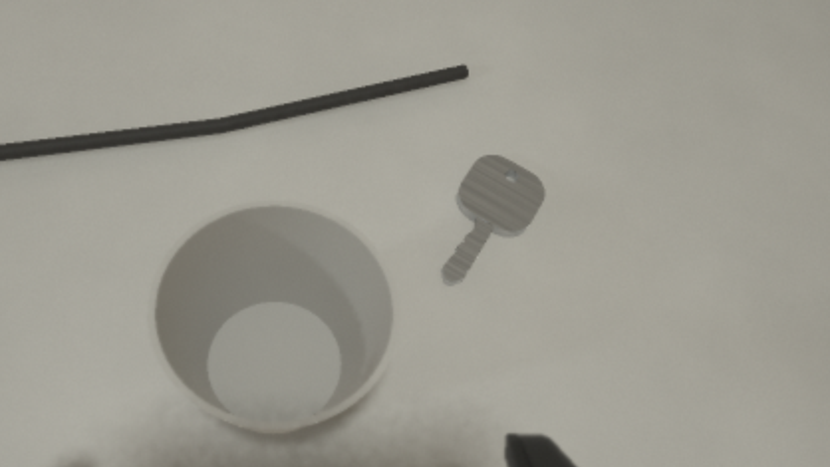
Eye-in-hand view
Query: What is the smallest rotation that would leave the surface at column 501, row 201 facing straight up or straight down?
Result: 0°.
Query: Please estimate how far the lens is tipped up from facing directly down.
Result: 32°.
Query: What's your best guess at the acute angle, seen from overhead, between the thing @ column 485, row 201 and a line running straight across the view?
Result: 61°.
